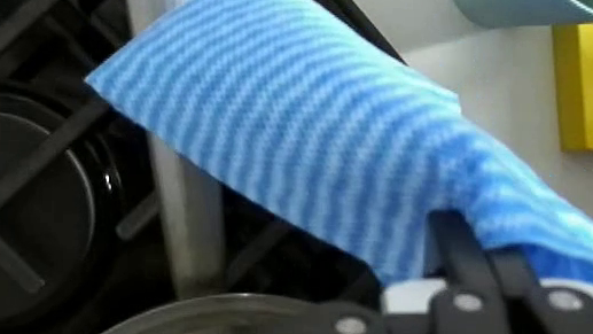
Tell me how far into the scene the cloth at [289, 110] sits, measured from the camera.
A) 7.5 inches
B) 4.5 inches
A)

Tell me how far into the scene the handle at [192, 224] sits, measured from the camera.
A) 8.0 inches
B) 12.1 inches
B)

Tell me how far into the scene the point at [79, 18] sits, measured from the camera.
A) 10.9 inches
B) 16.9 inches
B)

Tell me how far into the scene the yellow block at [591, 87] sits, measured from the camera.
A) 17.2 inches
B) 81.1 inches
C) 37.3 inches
A)

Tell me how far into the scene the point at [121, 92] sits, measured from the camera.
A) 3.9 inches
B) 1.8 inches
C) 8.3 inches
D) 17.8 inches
C)

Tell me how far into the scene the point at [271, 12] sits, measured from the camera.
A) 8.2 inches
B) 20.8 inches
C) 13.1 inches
A)

